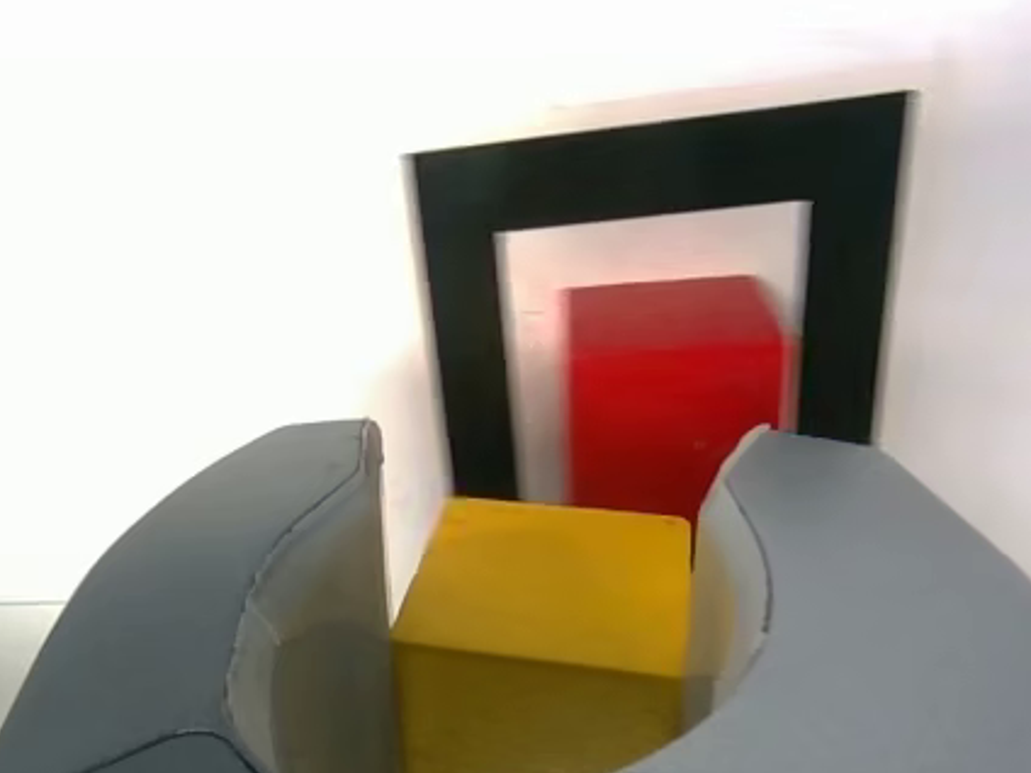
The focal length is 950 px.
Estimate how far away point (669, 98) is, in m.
0.18
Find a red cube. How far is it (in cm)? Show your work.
Pixel: (679, 395)
Edge pixels: (567, 400), (791, 395)
Apparent span = √((791 − 567)² + (400 − 395)²) = 224 px
Physical span ≈ 4.0 cm
Distance from the camera = focal length × physical span / apparent span = 950 × 4.0 / 224 = 17.0 cm
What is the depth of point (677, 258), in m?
0.20
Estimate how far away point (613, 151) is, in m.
0.19
